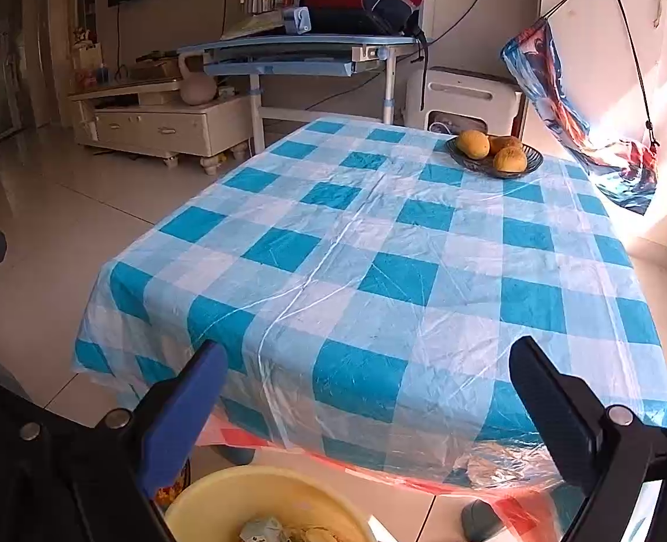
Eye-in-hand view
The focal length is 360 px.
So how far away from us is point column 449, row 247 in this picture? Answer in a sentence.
The distance between the lens and point column 449, row 247 is 31.8cm.

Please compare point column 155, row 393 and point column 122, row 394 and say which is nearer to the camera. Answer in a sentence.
Of point column 155, row 393 and point column 122, row 394, nearest the camera position is point column 155, row 393.

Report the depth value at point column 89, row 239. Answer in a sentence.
The range from the camera to point column 89, row 239 is 113.7cm.

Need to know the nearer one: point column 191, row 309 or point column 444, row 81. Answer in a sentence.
Of the two, point column 191, row 309 and point column 444, row 81, the one nearest the camera is point column 191, row 309.

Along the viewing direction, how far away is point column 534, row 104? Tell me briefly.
Point column 534, row 104 lies at roughly 80.8cm from the camera.

